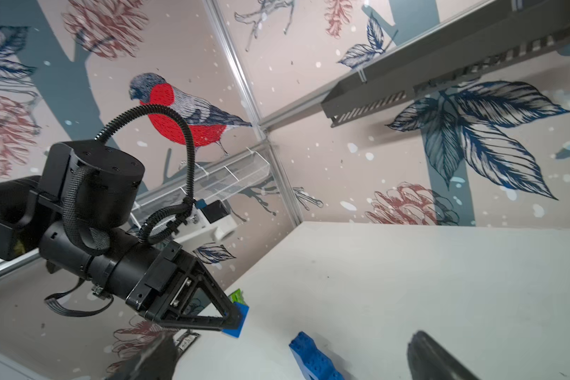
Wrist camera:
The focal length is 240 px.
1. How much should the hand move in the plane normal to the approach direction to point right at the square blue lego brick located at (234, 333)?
left: 6 centimetres; down: 14 centimetres
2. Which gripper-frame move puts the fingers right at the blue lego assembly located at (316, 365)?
right: 3 centimetres; down: 27 centimetres; forward: 16 centimetres
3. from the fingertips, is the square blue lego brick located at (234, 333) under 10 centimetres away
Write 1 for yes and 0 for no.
0
